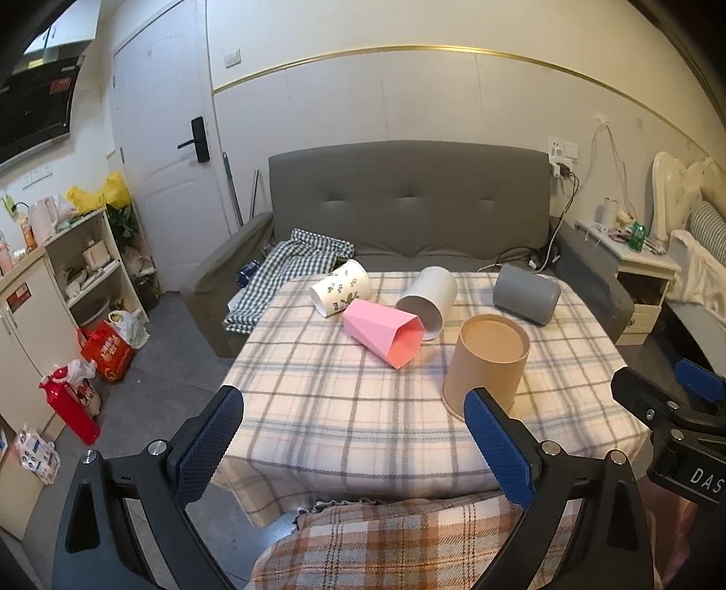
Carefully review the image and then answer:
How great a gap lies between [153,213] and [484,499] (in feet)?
6.52

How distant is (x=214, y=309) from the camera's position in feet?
2.76

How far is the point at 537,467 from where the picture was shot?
5.6 centimetres

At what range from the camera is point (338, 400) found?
11.81 inches

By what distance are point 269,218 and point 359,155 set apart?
475 mm

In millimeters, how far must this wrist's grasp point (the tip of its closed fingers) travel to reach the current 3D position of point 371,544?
137

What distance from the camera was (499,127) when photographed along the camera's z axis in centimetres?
81.5

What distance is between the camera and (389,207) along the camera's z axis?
39.11 inches

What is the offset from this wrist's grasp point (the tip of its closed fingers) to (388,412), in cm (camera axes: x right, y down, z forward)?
(3.8, 7.3, 15.1)

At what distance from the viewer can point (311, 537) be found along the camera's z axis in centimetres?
16.7

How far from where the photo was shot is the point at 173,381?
1024mm

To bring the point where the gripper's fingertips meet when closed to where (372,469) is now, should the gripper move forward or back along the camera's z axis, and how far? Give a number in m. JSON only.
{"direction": "forward", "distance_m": 0.097}

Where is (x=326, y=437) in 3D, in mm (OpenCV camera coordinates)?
(-27, 128, 262)

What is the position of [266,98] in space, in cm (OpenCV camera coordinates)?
(-38.1, -93.0, 91.5)

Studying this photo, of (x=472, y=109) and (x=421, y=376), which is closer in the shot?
(x=421, y=376)

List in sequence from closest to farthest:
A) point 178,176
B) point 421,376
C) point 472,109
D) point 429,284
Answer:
point 421,376, point 429,284, point 472,109, point 178,176

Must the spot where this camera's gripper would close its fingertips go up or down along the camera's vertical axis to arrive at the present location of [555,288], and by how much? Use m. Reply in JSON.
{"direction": "up", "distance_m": 0.067}

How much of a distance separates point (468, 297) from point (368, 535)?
38.9cm

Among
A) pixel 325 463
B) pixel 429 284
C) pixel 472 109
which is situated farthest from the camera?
pixel 472 109

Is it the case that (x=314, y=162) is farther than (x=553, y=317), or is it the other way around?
(x=314, y=162)

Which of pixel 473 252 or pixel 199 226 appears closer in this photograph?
pixel 473 252

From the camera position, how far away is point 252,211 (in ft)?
3.80

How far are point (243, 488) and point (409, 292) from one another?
0.32 m

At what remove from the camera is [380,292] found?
47.9 cm

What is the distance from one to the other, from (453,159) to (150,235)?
1.84 metres

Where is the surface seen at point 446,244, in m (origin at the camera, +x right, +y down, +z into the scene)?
(0.355, -0.252, 1.005)

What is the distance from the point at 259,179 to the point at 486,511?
4.413 ft
